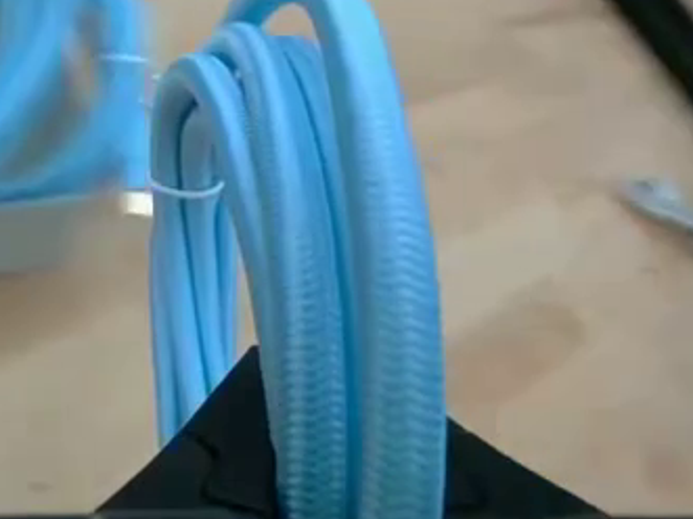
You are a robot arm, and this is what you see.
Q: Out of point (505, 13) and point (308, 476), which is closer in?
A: point (308, 476)
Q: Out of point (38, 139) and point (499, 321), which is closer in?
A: point (38, 139)
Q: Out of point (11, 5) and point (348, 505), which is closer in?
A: point (348, 505)
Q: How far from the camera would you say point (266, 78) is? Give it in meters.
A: 0.086 m
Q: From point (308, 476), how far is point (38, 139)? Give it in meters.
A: 0.211 m
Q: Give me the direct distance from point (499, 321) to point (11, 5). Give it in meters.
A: 0.321 m
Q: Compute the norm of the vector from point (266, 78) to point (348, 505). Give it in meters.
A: 0.052 m
